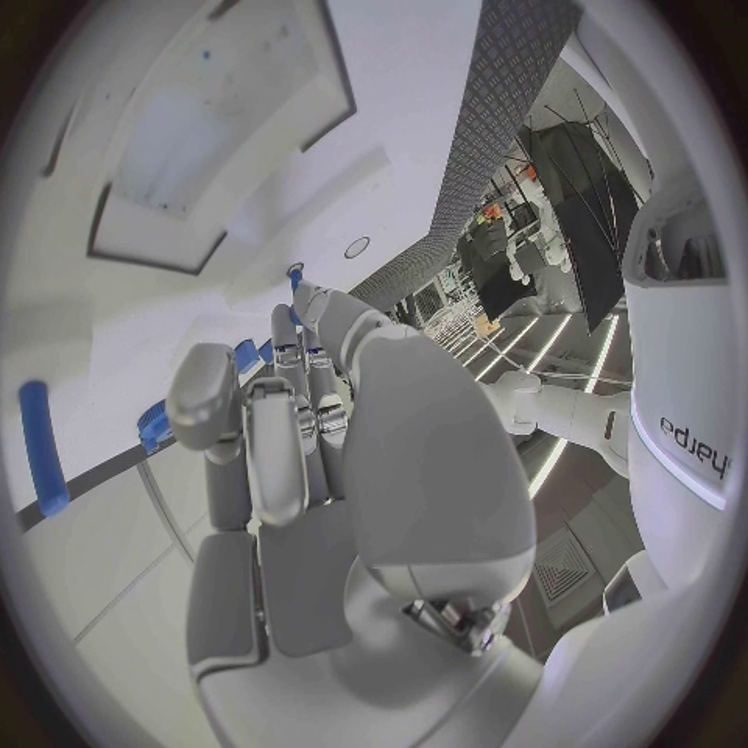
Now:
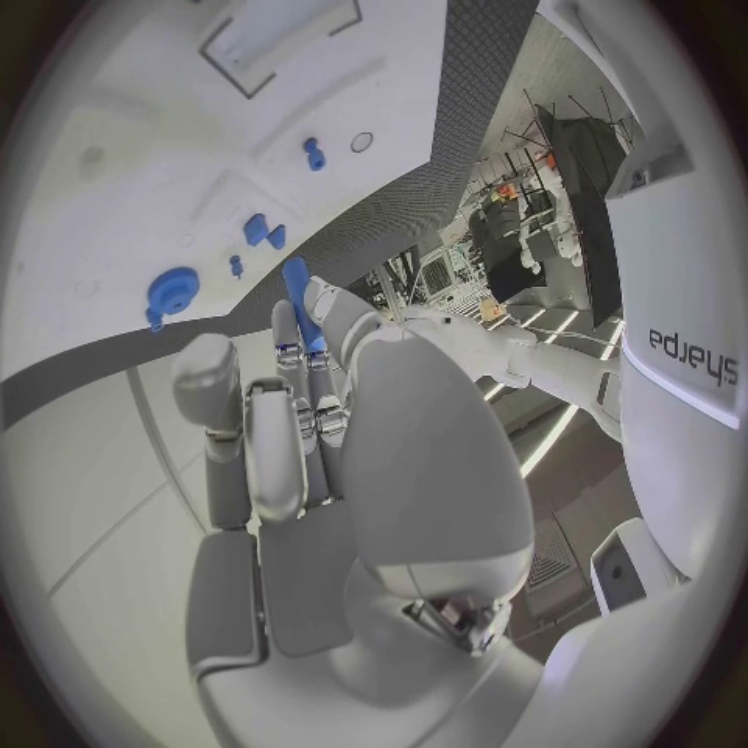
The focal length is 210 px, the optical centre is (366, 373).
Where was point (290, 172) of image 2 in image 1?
[275, 296]
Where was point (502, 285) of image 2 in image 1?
[494, 301]
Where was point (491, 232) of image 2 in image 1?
[479, 253]
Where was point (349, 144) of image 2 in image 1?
[343, 253]
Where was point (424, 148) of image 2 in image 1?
[424, 226]
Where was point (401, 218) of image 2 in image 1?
[396, 283]
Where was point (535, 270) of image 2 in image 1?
[524, 281]
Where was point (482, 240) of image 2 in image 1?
[470, 260]
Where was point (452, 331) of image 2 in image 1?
hidden
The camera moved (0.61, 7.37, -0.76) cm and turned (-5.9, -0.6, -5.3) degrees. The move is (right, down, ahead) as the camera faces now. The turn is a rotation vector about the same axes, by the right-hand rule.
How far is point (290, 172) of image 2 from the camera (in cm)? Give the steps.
Same point in image 1: (275, 296)
Lens distortion: too large to triangulate
Depth ≈ 14.0 cm
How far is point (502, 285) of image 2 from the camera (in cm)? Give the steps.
Same point in image 1: (494, 301)
Lens distortion: too large to triangulate
Depth ≈ 211.2 cm
